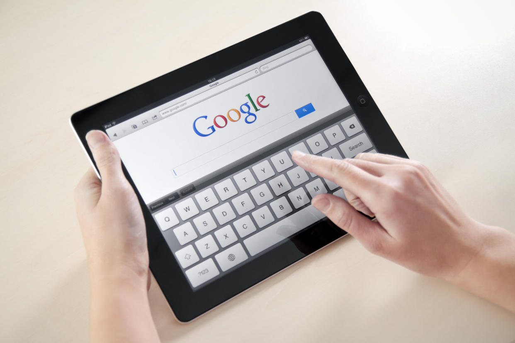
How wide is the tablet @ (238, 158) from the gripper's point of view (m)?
It measures about 0.252 m.
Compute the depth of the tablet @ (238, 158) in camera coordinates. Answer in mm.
Somewhere near 441 mm.
